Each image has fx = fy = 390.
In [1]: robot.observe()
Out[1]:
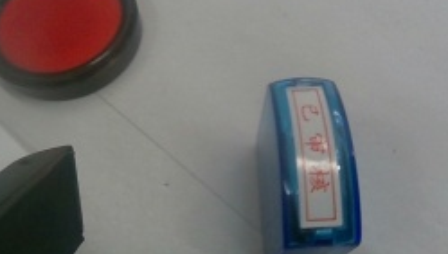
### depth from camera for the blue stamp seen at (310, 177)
Around 95 mm

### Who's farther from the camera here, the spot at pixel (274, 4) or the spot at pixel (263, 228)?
The spot at pixel (274, 4)

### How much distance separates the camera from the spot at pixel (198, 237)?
Around 147 mm

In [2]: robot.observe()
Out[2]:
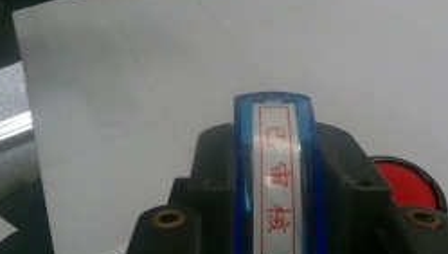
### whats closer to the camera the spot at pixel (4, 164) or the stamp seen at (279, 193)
The stamp seen at (279, 193)

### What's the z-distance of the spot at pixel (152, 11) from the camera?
Around 444 mm

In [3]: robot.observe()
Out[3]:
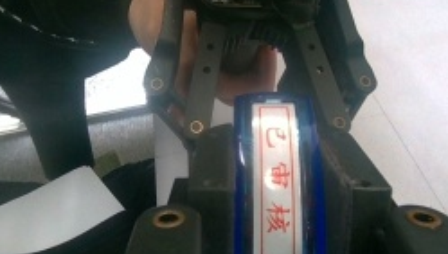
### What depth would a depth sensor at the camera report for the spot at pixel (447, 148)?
Around 299 mm

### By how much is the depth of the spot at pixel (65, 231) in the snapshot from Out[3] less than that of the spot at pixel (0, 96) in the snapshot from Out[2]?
1135 mm

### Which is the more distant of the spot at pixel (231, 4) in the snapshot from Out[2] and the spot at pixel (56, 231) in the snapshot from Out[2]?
The spot at pixel (231, 4) in the snapshot from Out[2]

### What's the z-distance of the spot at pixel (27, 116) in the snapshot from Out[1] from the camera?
Around 171 mm

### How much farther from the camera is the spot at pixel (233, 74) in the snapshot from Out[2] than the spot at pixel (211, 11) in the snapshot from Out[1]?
173 mm

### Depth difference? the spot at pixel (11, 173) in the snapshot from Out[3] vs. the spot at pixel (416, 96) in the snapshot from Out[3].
Around 897 mm

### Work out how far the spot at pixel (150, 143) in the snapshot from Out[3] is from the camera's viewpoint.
Around 1260 mm

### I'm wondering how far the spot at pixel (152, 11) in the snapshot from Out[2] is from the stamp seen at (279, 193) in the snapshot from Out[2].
Around 400 mm

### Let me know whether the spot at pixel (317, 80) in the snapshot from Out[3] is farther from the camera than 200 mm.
No

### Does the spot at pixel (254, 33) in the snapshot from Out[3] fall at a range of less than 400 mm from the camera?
Yes

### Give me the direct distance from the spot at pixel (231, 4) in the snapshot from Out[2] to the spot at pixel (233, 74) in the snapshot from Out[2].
Around 116 mm

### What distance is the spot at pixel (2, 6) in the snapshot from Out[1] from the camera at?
Around 179 mm

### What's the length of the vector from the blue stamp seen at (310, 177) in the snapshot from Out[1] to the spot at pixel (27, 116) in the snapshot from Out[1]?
Around 131 mm

